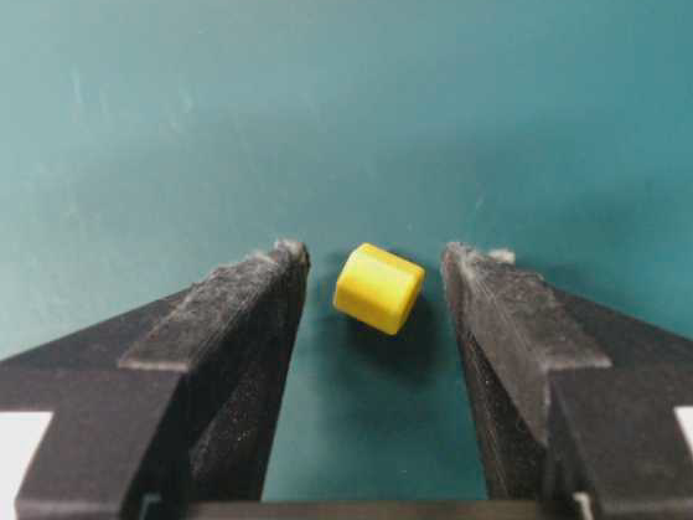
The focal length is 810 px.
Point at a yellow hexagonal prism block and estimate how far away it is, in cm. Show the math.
Position in the image: (378, 287)
Edge pixels: (341, 270), (414, 305)
Size in the image = √((414 − 341)² + (305 − 270)²) = 81 px
Actual size ≈ 1.7 cm
Distance = focal length × actual size ÷ size in the image = 810 × 1.7 ÷ 81 = 17.0 cm
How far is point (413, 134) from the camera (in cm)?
18.8
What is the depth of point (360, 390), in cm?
17.4
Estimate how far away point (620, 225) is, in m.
0.181
